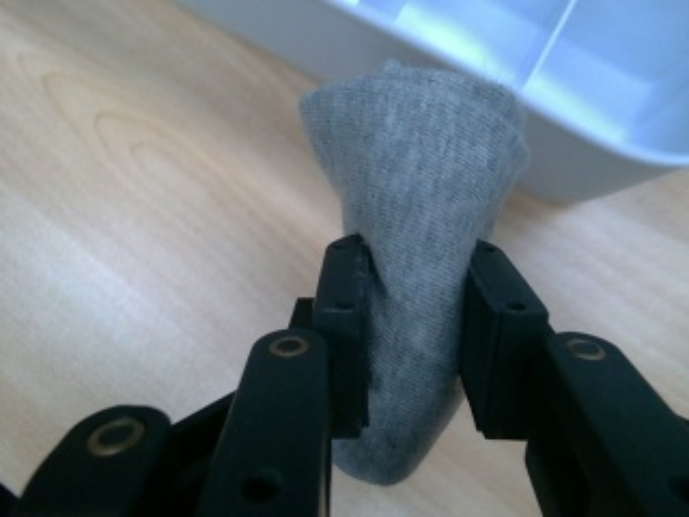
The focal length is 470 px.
How far back from the lens is the small grey knit cloth seen at (412, 184)? -> 7.5 cm
Need to know if the spot at pixel (110, 462) is further from the camera than the spot at pixel (218, 390). -> no
What is the distance between the camera and the spot at pixel (507, 59)? -> 20.5 cm
